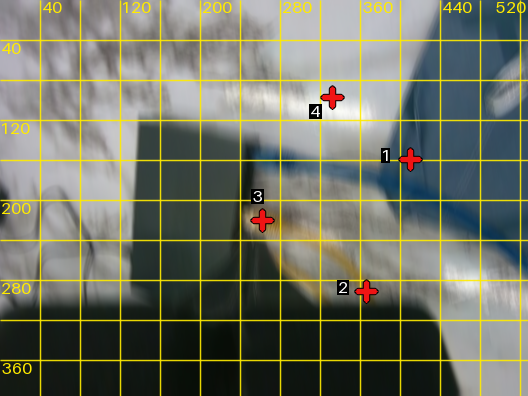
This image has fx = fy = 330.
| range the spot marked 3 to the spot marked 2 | 9 centimeters. |
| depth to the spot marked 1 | 20 centimeters. |
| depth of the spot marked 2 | 23 centimeters. |
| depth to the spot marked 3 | 24 centimeters. |
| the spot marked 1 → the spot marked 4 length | 7 centimeters. |
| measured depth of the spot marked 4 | 22 centimeters. |
